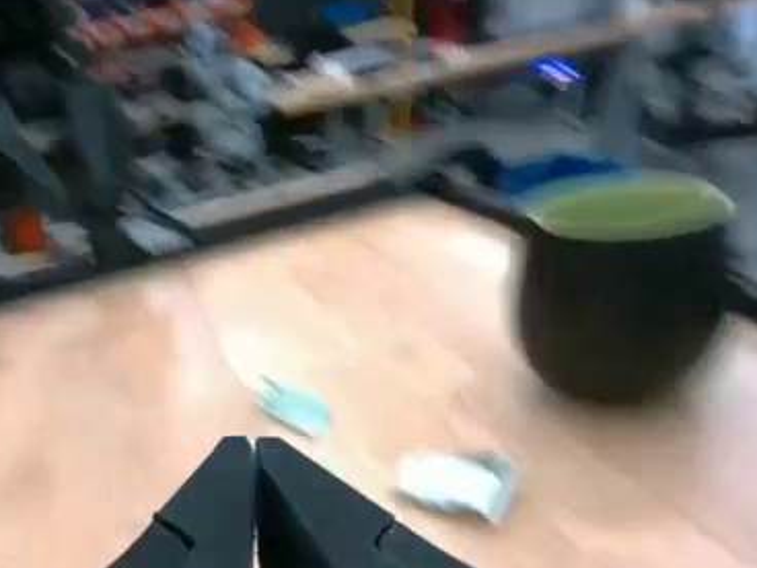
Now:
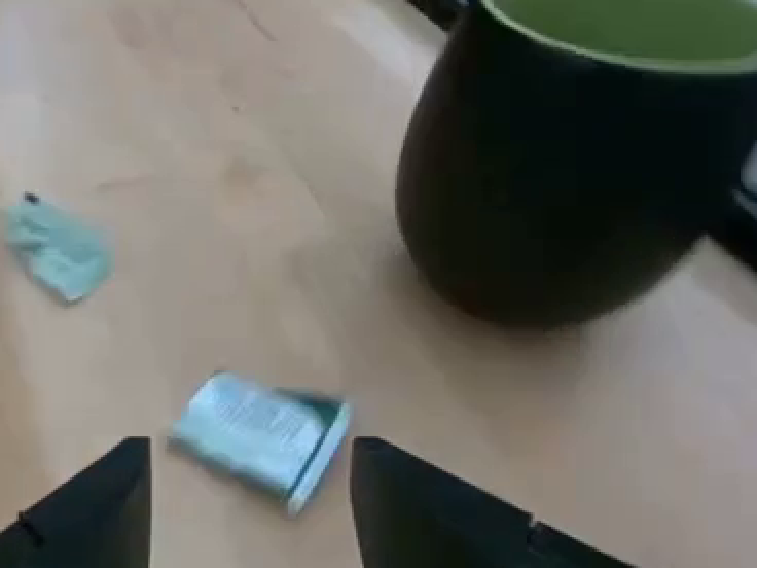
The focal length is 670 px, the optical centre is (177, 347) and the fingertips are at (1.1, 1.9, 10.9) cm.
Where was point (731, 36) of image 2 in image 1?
[699, 212]
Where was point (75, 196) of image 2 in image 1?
[297, 380]
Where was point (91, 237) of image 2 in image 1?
[315, 400]
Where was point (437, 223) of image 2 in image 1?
[549, 353]
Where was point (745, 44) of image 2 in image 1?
[703, 215]
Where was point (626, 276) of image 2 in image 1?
[681, 350]
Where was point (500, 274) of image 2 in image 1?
[602, 373]
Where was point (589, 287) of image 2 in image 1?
[667, 369]
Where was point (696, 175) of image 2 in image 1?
[704, 288]
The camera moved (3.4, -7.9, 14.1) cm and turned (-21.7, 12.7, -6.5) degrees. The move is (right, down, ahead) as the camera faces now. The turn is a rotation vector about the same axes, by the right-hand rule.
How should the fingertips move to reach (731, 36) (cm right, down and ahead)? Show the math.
In image 1: (699, 212)
Lens distortion: small
Corrected for the turn = (699, 212) rotated by (21.7, -12.7, 6.5) degrees = (567, 10)
Disparity in x = 567 - 731 = -164 px
Pixels from centre = 567 - 177 = 390 px
Depth = (focal length · move right - pixels from centre · move ahead) / disparity = (670 · 3.4 - 390 · 14.1) / (-164) = (2278 - 5499) / (-164) = -3221 / (-164) = 19.6 cm
Right of the camera ≈ 16.4 cm
Down from the camera ≈ -9.2 cm
From the fingertips = (right, down, depth) - fingertips = (16.4, -9.2, 19.6) - (1.1, 1.9, 10.9) = (15.3, -11.1, 8.7) cm
Between the fingers? no
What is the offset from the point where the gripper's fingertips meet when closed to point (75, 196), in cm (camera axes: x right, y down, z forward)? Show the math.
In image 1: (297, 380)
Lens distortion: small
Corrected for the turn = (297, 380) rotated by (21.7, -12.7, 6.5) degrees = (158, 124)
Disparity in x = 158 - 75 = 83 px
Pixels from centre = 158 - 177 = -19 px
Depth = (focal length · move right - pixels from centre · move ahead) / disparity = (670 · 3.4 - (-19) · 14.1) / 83 = (2278 - (-267.9)) / 83 = 2545.9 / 83 = 30.7 cm
Right of the camera = (x - centre x) · depth / focal length = (75 - 177) · 30.7 / 670 = -4.7 cm
Down from the camera = (y - centre y) · depth / focal length = (196 - 347) · 30.7 / 670 = -6.9 cm
From the fingertips = (right, down, depth) - fingertips = (-4.7, -6.9, 30.7) - (1.1, 1.9, 10.9) = (-5.8, -8.8, 19.8) cm
Between the fingers? no
